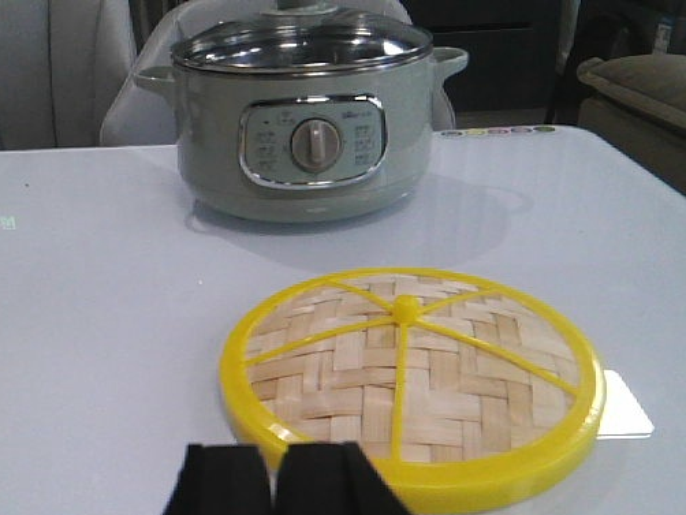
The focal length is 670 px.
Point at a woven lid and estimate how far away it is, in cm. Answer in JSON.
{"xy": [466, 385], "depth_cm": 34.8}
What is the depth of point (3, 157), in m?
0.842
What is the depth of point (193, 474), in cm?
10.4
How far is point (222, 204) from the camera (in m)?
0.599
